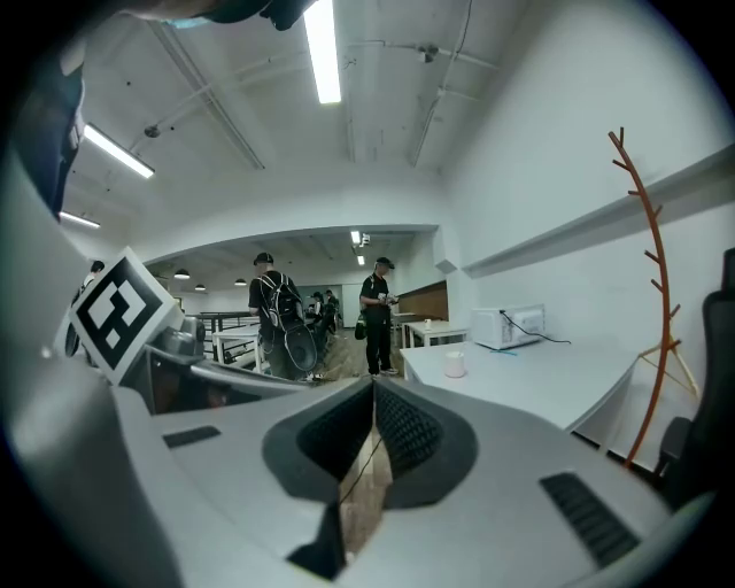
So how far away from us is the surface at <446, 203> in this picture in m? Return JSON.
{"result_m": 2.25}
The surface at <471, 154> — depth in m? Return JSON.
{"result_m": 1.48}
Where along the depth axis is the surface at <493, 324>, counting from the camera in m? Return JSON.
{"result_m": 0.90}
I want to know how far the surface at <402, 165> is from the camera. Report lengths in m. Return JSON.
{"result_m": 2.29}
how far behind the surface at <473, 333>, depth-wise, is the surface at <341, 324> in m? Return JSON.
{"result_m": 4.65}
